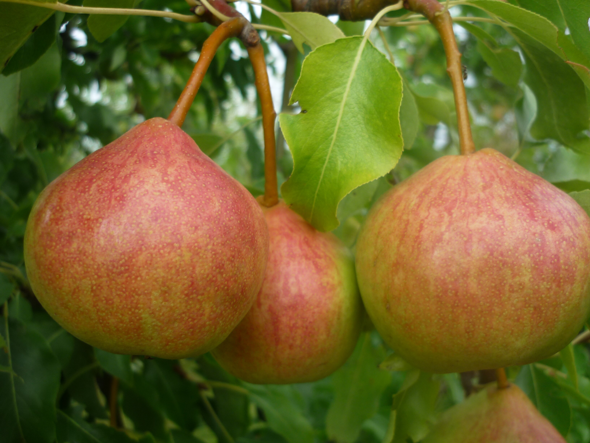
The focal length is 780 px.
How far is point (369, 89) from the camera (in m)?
0.235
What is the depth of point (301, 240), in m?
0.258
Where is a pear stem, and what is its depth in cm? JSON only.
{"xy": [266, 125], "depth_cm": 26.2}
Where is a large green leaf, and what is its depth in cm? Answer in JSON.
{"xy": [341, 127], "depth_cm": 23.6}
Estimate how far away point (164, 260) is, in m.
0.206
